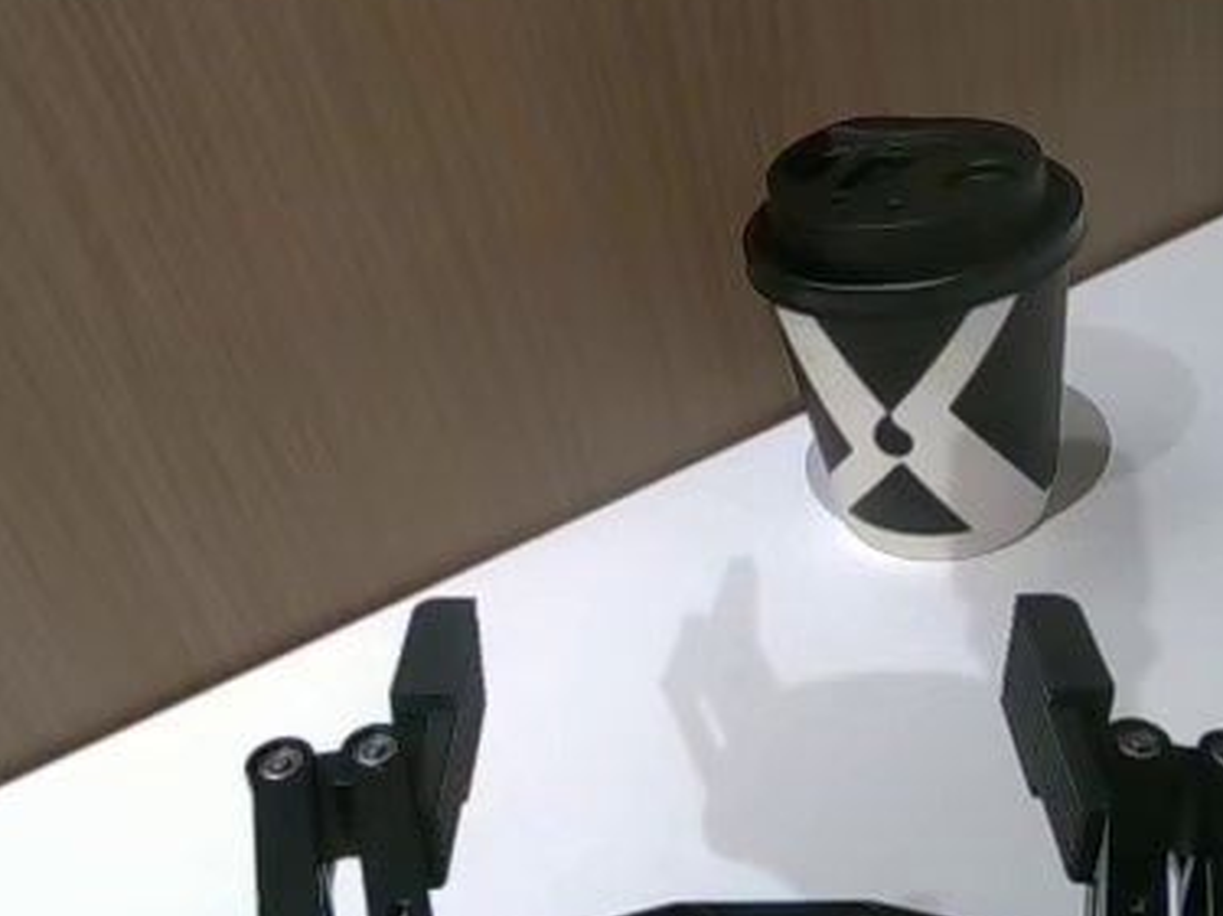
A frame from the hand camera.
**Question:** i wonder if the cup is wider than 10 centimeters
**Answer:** No.

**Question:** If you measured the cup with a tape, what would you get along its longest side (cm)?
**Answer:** 12.0 centimeters.

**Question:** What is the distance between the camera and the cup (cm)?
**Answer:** 30.5 centimeters.

